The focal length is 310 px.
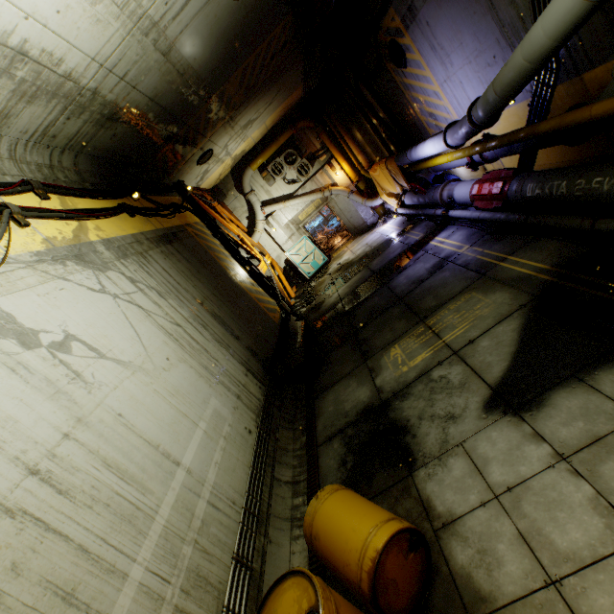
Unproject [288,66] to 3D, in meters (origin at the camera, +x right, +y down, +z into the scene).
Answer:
(-0.65, -8.37, 10.69)

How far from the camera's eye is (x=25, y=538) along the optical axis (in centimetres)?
239

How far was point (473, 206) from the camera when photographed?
8375 mm

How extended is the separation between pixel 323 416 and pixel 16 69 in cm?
719

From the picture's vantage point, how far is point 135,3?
4.54 meters

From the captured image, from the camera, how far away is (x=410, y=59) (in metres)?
8.78

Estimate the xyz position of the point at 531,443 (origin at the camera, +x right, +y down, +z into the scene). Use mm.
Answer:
(2409, 1470, 3301)

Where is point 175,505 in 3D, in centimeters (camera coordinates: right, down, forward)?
(-151, 227, 352)

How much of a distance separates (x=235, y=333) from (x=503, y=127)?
8296 mm

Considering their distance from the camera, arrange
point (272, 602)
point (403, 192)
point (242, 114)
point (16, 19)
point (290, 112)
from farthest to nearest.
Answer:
point (290, 112) → point (403, 192) → point (242, 114) → point (16, 19) → point (272, 602)

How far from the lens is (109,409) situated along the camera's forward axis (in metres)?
3.64

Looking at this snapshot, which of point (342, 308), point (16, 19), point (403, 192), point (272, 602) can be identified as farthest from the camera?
point (403, 192)

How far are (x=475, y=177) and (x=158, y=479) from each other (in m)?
11.6

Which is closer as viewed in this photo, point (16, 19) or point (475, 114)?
point (16, 19)

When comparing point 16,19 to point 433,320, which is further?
point 433,320

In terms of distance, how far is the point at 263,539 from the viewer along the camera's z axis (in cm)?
420

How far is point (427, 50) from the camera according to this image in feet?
26.0

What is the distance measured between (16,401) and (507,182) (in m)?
9.12

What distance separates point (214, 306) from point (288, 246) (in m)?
10.4

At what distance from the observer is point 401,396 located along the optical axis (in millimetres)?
5203

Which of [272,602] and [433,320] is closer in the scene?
[272,602]

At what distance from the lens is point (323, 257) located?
17.3 meters

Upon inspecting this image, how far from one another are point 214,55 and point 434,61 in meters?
5.56
